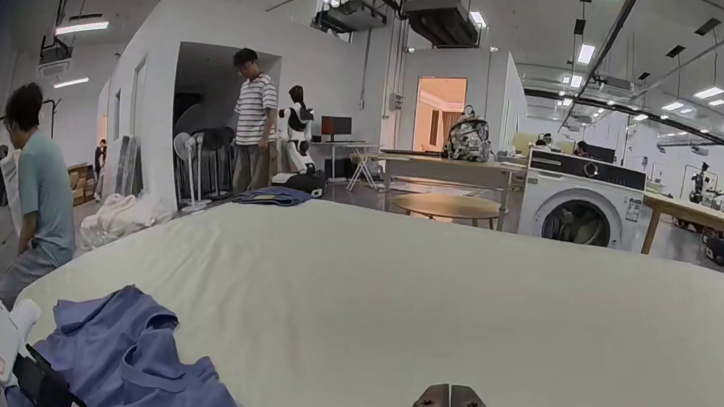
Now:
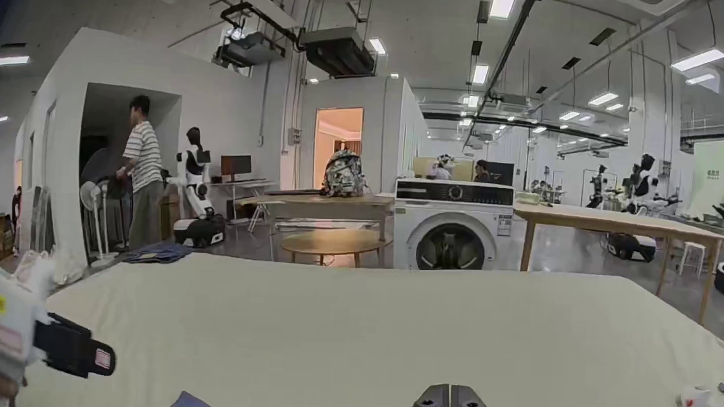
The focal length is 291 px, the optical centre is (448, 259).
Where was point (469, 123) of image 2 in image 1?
[569, 104]
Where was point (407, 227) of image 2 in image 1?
[537, 198]
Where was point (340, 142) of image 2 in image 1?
[438, 112]
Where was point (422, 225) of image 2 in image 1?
[552, 198]
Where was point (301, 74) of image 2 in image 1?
[403, 42]
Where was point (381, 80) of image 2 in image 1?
[484, 52]
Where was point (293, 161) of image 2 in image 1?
[394, 126]
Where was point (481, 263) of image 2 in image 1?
[604, 245]
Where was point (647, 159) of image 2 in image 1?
out of view
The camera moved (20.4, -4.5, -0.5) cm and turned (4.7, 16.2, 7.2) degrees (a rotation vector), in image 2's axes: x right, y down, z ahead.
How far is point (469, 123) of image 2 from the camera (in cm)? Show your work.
Same point in image 1: (569, 104)
Lens distortion: too large to triangulate
Depth ≈ 759.7 cm
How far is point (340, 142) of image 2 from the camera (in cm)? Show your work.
Same point in image 1: (438, 112)
Lens distortion: too large to triangulate
Depth ≈ 638.7 cm
